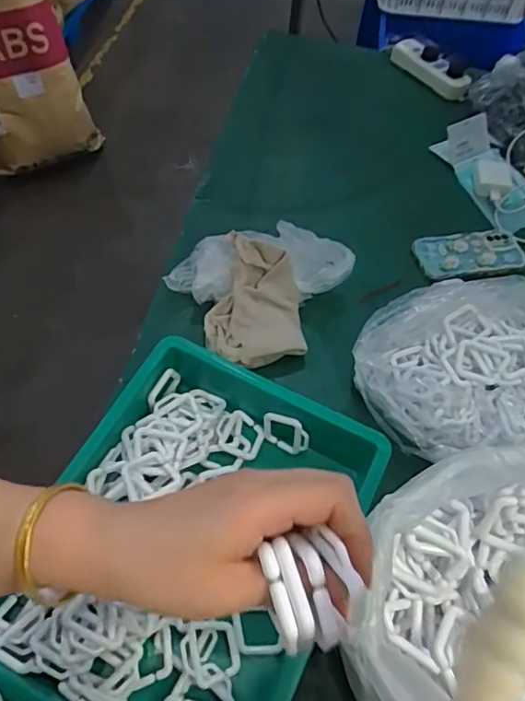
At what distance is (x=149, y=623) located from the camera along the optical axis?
47.8cm

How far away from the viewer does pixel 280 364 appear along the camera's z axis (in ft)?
2.27

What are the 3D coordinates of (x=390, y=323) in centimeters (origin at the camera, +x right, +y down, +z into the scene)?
(14.4, -3.0, 62.3)

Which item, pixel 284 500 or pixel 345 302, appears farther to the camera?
pixel 345 302

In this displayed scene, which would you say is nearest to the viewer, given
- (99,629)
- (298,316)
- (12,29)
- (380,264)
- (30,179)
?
(99,629)

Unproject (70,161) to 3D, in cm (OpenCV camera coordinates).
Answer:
(-72.0, -70.8, 206.5)

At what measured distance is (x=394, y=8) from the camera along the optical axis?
211.7 centimetres

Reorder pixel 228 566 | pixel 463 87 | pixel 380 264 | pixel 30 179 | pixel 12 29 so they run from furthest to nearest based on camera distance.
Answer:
pixel 30 179, pixel 12 29, pixel 463 87, pixel 380 264, pixel 228 566

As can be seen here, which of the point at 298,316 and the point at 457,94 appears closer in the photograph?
the point at 298,316

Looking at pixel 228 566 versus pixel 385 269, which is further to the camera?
pixel 385 269

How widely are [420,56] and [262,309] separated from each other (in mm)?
726

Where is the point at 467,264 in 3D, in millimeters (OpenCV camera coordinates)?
(294, -123, 794)

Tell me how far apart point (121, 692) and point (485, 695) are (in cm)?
38.1

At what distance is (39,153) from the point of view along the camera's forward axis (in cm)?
178.7

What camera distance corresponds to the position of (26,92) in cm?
169.1

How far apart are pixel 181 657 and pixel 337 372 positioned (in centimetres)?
34.8

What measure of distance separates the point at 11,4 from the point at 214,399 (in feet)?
5.23

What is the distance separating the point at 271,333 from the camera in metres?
0.68

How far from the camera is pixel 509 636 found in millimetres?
185

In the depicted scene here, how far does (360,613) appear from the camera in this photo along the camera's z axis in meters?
0.31

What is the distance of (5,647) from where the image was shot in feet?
1.47

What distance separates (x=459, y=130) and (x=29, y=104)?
1463 millimetres

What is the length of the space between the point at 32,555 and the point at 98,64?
8.368ft
